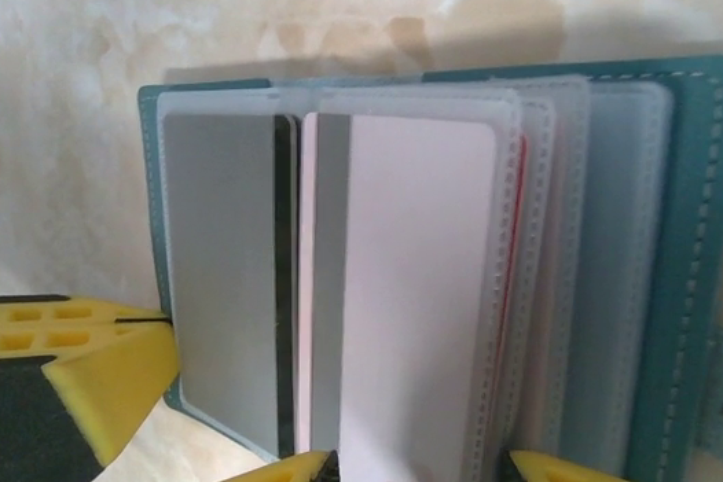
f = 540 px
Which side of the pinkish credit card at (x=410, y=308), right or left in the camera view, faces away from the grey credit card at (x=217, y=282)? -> right
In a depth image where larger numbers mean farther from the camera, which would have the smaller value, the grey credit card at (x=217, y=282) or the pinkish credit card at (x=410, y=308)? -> the pinkish credit card
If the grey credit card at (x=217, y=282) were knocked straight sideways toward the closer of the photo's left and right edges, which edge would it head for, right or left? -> left
